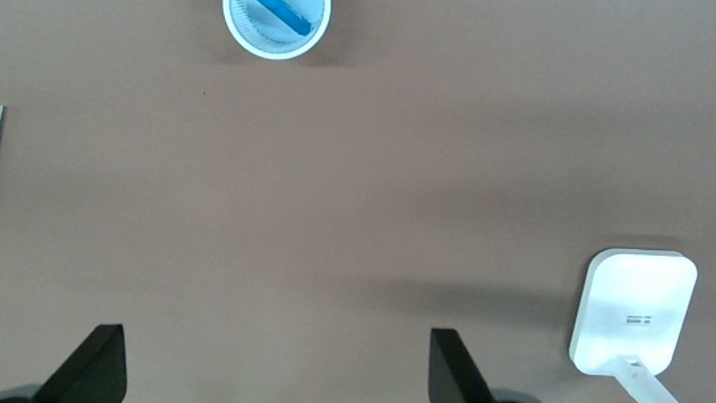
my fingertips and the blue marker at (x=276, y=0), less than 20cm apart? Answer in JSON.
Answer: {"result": false}
